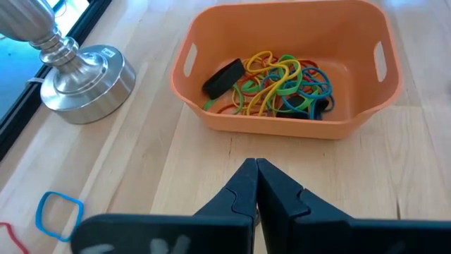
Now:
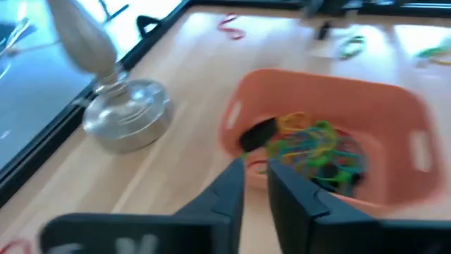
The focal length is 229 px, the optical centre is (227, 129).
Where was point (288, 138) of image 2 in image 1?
[255, 79]
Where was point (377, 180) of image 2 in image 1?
[344, 103]
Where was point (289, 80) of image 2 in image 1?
[245, 15]
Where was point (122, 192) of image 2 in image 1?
[95, 161]
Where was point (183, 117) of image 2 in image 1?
[146, 77]
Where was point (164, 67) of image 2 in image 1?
[119, 30]
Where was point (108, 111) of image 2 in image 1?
[63, 81]
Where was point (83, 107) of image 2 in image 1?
[38, 85]
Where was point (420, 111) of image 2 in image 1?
[378, 23]
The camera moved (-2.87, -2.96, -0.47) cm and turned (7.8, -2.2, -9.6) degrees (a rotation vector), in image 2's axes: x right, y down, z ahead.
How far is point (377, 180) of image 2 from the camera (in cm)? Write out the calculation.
In image 1: (344, 103)
Lens distortion: small
With the camera's turn undone = (344, 103) rotated by (-7.8, 2.2, 9.6) degrees = (355, 155)
Parallax in y = 155 - 180 = -25 px
Pixels from centre = 155 - 129 = 26 px
Depth = (focal length × move down - pixels from centre × move ahead) / parallax = (229 × (-2.96) - 26 × (-0.47)) / (-25) = (-677.84 - (-12.22)) / (-25) = -665.62 / (-25) = 26.6 cm
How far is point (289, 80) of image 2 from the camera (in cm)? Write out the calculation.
In image 1: (245, 15)
Lens distortion: small
With the camera's turn undone = (245, 15) rotated by (-7.8, 2.2, 9.6) degrees = (268, 56)
Parallax in y = 56 - 80 = -24 px
Pixels from centre = 56 - 129 = -73 px
Depth = (focal length × move down - pixels from centre × move ahead) / parallax = (229 × (-2.96) - (-73) × (-0.47)) / (-24) = (-677.84 - 34.31) / (-24) = -712.15 / (-24) = 29.7 cm
